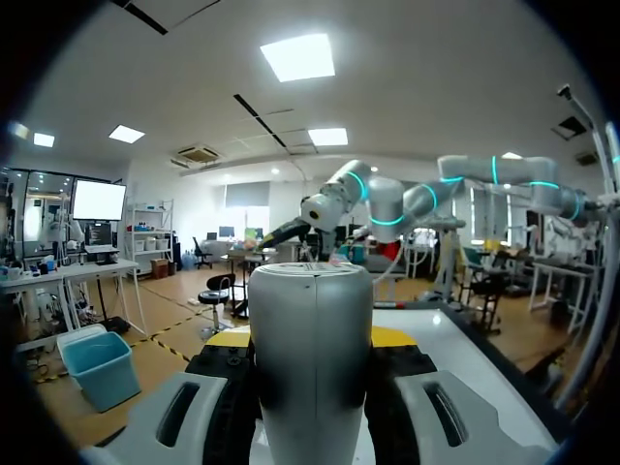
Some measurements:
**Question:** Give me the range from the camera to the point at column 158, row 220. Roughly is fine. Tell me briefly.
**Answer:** Roughly 3.8 m from the viewpoint.

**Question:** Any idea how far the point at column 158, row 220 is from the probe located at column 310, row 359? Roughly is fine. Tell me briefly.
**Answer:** They're about 5.2 m apart.

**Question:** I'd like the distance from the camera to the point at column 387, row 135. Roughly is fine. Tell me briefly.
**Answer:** Approximately 2.9 m.

